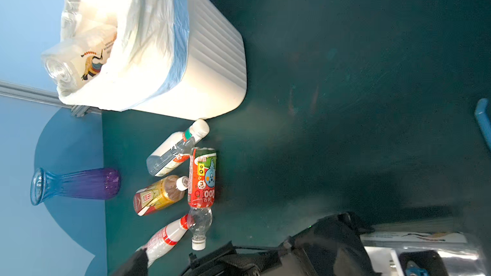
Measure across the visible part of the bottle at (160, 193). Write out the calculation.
Actual size: about 6.3 cm
Opposite edges: (155, 182), (167, 205)
Size in the image = sqrt((167 - 155)^2 + (205 - 182)^2) = 26 px
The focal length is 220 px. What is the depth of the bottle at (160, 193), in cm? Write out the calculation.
Depth = focal length * actual size / size in the image = 220 * 6.3 / 26 = 53.3 cm
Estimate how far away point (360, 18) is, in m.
0.380
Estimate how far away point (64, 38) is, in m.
0.390
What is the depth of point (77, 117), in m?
0.868
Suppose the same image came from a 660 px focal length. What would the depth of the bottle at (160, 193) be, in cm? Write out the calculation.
Depth = focal length * actual size / size in the image = 660 * 6.3 / 26 = 159.9 cm
